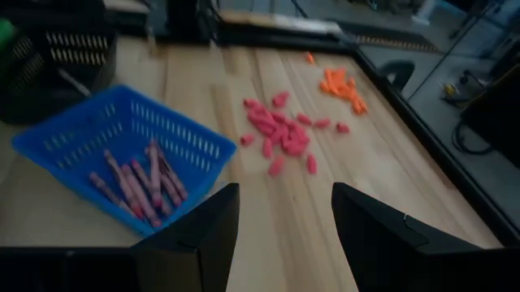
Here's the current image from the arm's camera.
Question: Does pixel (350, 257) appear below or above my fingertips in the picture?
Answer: below

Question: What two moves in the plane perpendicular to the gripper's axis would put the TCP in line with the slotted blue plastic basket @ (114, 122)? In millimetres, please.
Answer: left 176, down 22

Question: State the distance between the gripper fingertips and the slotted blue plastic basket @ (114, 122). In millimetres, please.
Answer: 258

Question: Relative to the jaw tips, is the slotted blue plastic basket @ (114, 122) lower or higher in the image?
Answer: higher

